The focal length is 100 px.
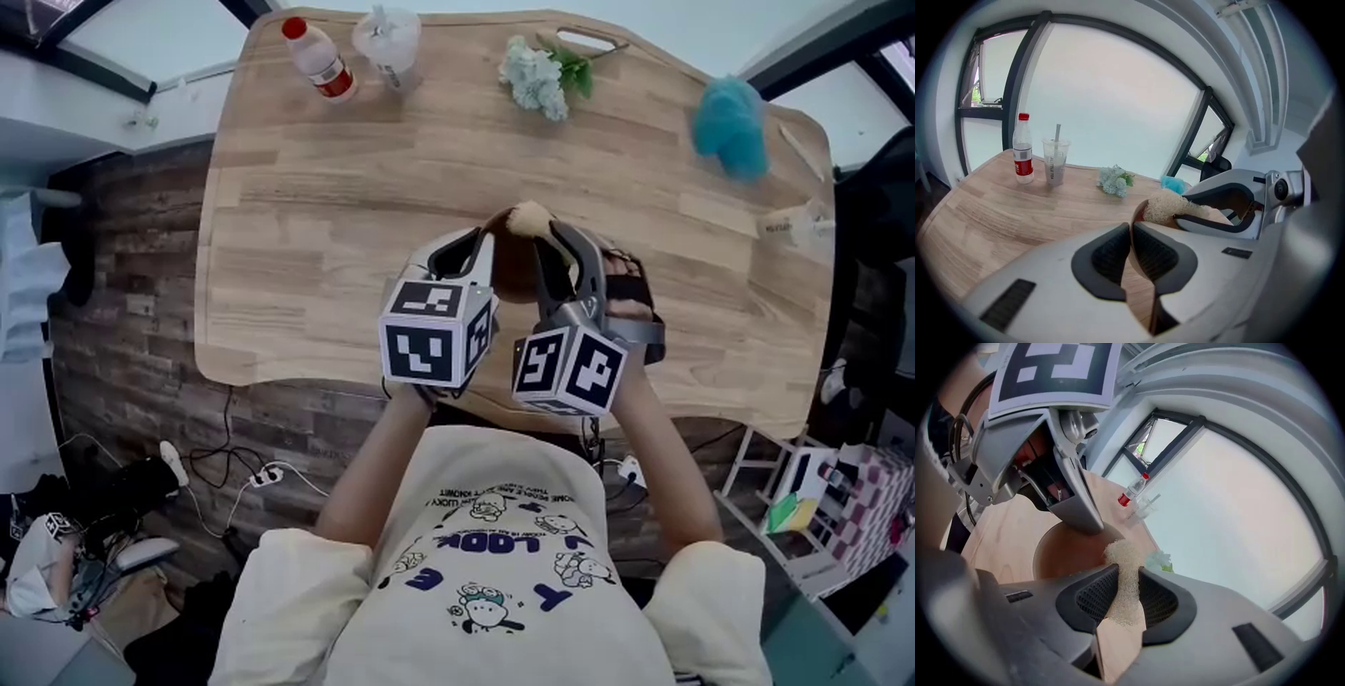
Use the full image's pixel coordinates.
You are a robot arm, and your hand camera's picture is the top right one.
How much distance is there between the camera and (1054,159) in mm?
258

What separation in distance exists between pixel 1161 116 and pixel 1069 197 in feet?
3.13

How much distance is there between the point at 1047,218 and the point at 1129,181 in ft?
1.03

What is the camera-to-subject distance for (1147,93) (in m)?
0.72

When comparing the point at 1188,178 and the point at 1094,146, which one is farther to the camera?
the point at 1188,178

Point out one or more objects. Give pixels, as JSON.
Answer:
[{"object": "thin brown wall", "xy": [1137, 214]}]

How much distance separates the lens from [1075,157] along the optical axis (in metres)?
0.80

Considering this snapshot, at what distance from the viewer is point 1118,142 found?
861 millimetres

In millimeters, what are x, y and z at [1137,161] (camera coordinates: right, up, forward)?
(88, 74, 1021)

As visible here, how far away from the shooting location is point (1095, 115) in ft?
2.30

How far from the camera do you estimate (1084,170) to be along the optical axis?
46.5 cm

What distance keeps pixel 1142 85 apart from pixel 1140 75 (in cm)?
8.6

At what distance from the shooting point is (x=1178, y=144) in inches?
41.84

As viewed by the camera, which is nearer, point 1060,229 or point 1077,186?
point 1060,229

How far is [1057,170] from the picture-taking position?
28.0 centimetres

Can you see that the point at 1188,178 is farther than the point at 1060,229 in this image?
Yes

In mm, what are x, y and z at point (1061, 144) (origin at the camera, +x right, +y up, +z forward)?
(-197, 72, 260)

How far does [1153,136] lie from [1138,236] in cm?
96.0
